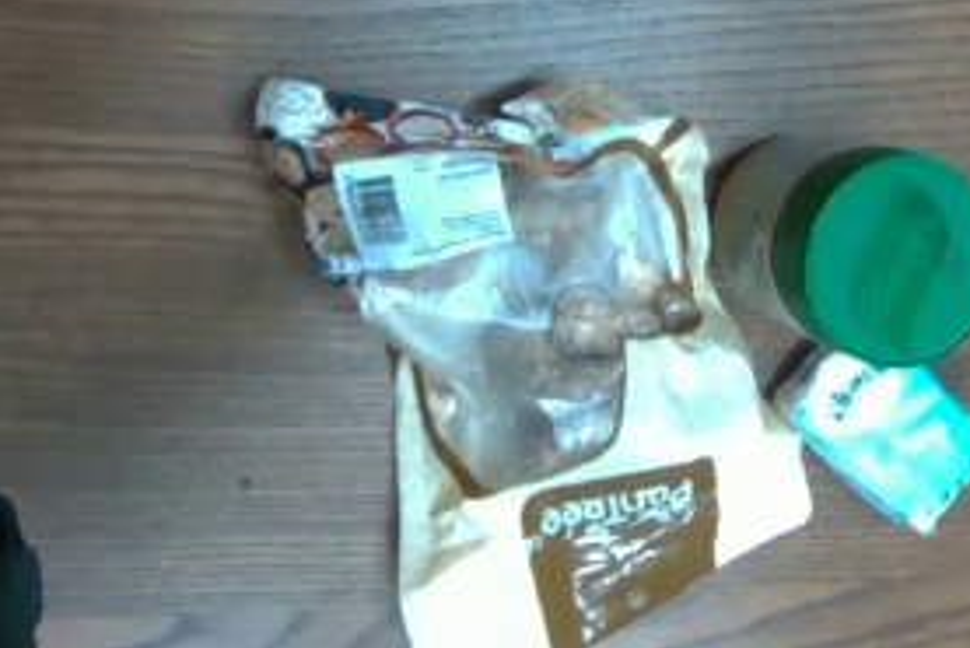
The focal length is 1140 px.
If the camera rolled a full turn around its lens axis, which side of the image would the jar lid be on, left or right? Right.
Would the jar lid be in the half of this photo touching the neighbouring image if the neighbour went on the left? No.
